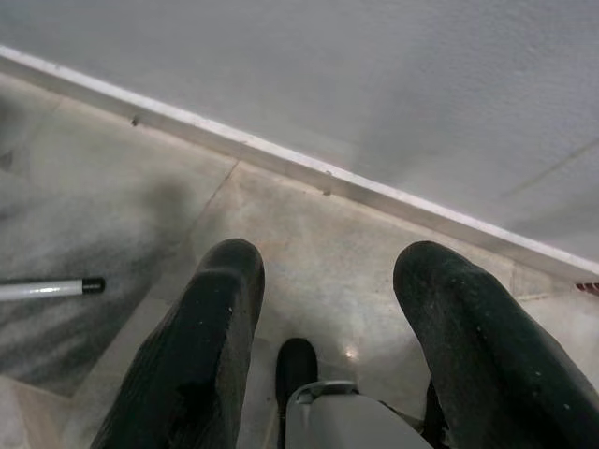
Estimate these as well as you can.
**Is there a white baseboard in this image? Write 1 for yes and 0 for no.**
1

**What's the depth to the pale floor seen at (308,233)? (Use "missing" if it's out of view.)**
In this image, the depth of the pale floor seen at (308,233) is roughly 71.2 centimetres.

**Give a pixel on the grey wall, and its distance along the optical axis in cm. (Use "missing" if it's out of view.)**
(375,76), 37.5 centimetres

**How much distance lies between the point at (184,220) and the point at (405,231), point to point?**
The direct distance between the point at (184,220) and the point at (405,231) works out to 40.9 centimetres.

